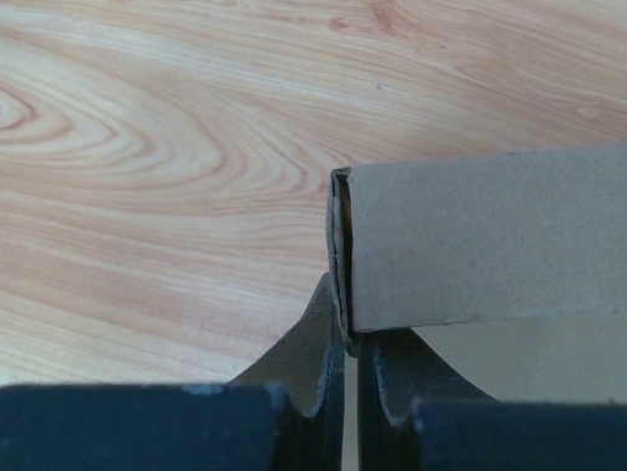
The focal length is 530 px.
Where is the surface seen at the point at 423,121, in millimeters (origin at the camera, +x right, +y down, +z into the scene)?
(48, -49, 226)

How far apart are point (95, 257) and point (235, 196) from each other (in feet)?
0.21

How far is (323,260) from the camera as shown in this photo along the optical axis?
0.22 metres

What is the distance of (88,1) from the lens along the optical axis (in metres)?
0.24

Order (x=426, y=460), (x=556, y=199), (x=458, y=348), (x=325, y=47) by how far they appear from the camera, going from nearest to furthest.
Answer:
(x=426, y=460) → (x=556, y=199) → (x=458, y=348) → (x=325, y=47)

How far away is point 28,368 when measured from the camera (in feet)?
0.74

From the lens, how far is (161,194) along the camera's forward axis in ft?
0.76

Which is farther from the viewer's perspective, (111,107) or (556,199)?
(111,107)

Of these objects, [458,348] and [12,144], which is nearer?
[458,348]

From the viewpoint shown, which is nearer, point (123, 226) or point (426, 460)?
point (426, 460)

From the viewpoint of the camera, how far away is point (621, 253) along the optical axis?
8.8 cm

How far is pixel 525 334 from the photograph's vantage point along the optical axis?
20.9cm

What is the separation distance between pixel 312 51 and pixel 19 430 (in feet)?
0.72

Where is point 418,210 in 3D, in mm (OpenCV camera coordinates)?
(18, -4, 91)

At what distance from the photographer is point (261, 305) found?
0.729 feet

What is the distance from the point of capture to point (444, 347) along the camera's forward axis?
21.2 centimetres

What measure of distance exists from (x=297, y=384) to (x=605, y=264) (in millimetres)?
56

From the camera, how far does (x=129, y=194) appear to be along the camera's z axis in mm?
231

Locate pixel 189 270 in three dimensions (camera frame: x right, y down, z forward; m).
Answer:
(-0.051, 0.014, 0.226)

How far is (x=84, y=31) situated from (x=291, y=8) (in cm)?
9.2

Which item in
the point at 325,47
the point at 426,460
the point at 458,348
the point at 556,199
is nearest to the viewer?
the point at 426,460

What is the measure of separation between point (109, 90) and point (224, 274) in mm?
95
